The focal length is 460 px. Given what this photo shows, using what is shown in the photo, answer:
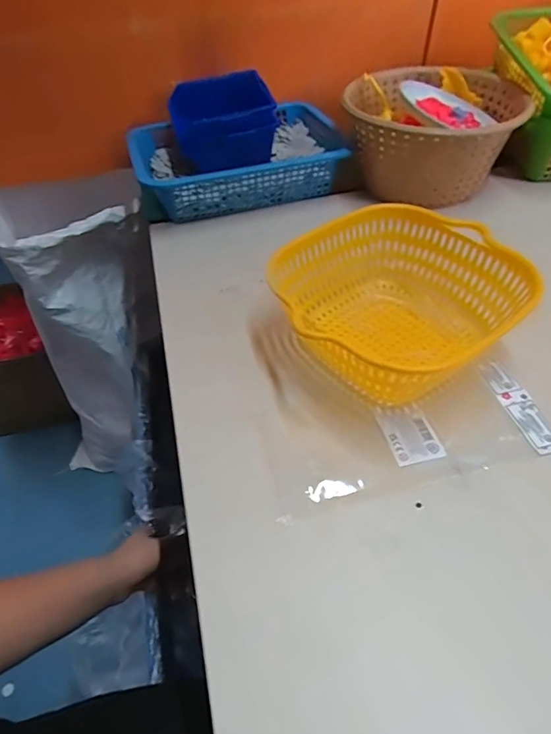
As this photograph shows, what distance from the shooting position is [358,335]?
454mm

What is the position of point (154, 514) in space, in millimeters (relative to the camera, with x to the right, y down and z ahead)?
(-174, 212, 660)

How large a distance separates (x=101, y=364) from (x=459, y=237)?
2.203 ft

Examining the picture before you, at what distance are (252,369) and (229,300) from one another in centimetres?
9.0

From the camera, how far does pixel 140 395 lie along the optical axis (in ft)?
2.756

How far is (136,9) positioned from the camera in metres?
0.511

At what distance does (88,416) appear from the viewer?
3.344 feet

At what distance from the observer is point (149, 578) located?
59.8cm

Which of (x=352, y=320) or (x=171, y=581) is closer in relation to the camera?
(x=352, y=320)

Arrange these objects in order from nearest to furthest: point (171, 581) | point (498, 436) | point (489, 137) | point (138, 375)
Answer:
point (498, 436) < point (489, 137) < point (171, 581) < point (138, 375)

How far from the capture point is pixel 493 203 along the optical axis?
24.94 inches

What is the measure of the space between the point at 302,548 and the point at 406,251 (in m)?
0.314

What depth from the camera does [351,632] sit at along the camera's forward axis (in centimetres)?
39.4

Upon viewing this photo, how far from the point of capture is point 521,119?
1.755 feet

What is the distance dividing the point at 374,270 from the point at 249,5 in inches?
19.57

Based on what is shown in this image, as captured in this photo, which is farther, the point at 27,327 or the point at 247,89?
the point at 27,327

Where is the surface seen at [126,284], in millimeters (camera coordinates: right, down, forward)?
(-275, -151, 847)

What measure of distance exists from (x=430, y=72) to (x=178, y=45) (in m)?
0.365

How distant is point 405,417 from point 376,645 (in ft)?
0.638

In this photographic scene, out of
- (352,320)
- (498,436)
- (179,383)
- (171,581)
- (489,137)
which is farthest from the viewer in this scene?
(171,581)

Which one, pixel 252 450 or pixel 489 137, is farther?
pixel 489 137

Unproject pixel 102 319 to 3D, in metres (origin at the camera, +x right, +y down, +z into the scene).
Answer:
(-0.300, -0.083, 0.798)

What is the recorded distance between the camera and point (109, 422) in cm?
102.0
